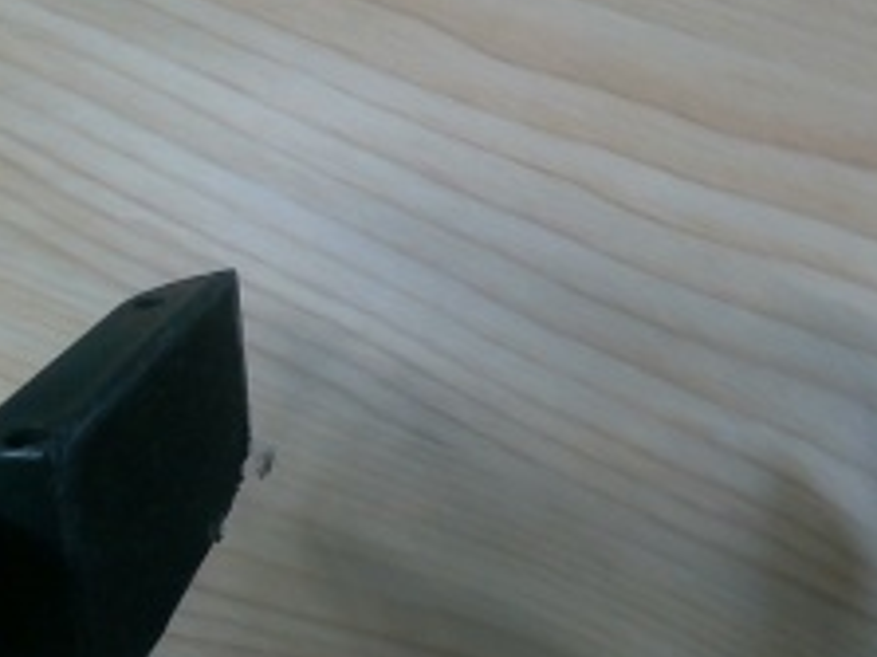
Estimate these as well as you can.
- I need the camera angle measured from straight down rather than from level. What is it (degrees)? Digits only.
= 26
